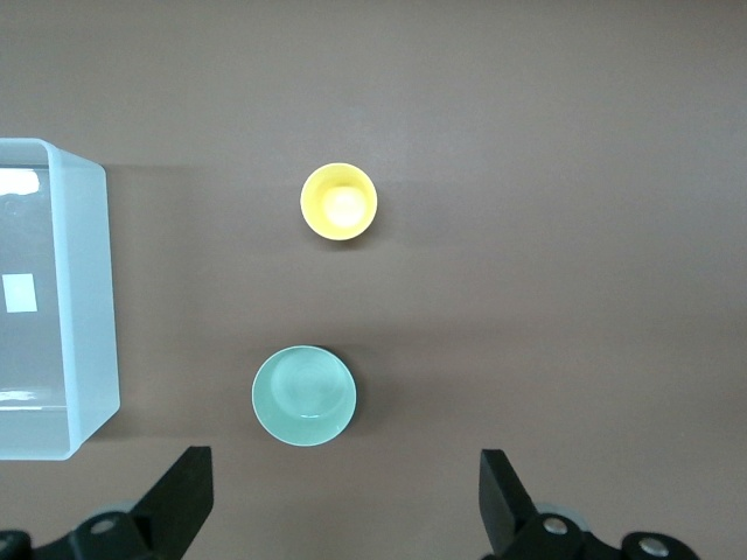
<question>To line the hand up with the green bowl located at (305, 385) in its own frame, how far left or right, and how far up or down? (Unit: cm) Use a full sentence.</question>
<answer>The sideways and vertical offset from the gripper's axis to the green bowl located at (305, 385) is 8.0 centimetres left and 9.9 centimetres down.</answer>
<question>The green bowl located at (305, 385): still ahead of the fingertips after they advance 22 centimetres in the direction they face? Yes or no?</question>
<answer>Yes</answer>
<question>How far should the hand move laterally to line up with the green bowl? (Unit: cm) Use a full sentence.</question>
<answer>Laterally, the green bowl lies away from the gripper tips by 8.0 centimetres left.</answer>
